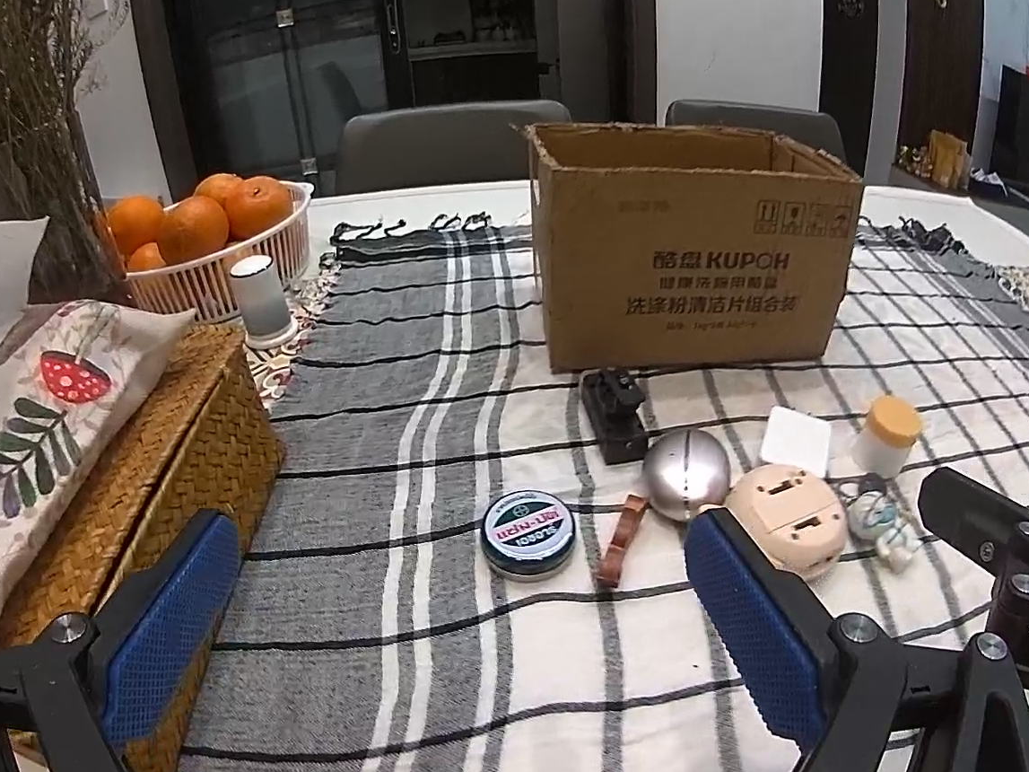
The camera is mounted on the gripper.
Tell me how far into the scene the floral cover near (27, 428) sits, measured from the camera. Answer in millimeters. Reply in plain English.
That's 179 mm.

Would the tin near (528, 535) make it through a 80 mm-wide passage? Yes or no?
yes

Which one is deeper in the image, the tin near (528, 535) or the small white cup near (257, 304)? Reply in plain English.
The small white cup is further away.

